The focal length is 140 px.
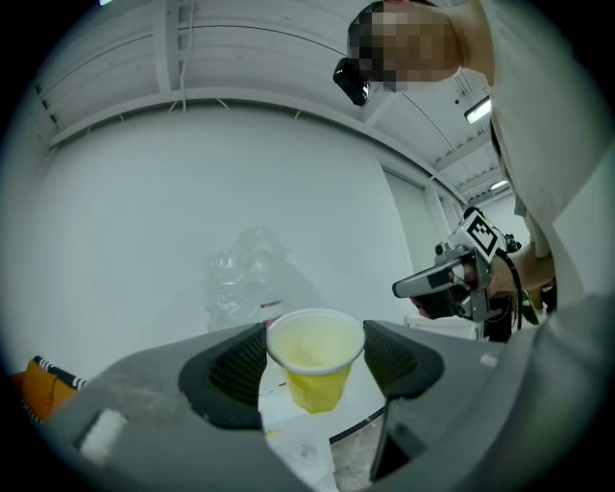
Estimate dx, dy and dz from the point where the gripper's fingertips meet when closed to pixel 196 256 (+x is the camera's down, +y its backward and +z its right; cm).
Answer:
(-1.5, -48.7, -55.0)

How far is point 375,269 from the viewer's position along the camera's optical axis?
965mm

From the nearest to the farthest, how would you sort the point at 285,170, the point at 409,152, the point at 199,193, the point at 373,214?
the point at 199,193 < the point at 285,170 < the point at 373,214 < the point at 409,152

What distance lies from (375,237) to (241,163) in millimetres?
1040

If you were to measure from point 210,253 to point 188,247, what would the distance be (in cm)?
11.9

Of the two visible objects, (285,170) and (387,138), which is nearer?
(285,170)

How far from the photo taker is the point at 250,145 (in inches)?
31.76

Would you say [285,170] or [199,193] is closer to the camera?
[199,193]

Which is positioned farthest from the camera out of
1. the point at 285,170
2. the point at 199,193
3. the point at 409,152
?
the point at 409,152

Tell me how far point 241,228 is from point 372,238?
0.869 m

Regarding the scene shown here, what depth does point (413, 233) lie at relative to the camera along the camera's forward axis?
4.681 feet

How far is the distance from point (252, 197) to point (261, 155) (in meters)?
0.329

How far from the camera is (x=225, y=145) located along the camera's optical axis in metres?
0.743

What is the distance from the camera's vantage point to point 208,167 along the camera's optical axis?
2.245 ft

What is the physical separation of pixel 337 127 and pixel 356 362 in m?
1.974

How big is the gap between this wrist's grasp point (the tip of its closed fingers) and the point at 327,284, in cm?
72.6

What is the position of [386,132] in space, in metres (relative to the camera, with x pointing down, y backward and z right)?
(-1.339, -1.285, 0.895)

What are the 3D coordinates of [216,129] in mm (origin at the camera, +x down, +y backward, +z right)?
(-827, -735, -640)

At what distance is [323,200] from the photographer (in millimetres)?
923

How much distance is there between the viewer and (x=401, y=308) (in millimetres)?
991

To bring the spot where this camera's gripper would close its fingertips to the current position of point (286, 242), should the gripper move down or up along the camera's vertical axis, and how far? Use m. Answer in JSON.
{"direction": "up", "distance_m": 0.083}

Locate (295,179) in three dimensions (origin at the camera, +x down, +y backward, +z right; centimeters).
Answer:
(-44.4, -87.7, -8.7)

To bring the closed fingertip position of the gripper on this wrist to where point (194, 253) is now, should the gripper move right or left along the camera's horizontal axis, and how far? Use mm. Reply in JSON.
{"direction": "left", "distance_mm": 562}

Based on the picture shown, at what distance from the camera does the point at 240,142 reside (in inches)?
30.91

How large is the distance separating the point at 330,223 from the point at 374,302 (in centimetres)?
61.3

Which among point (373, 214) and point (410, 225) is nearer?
point (373, 214)

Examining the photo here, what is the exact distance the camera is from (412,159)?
1462mm
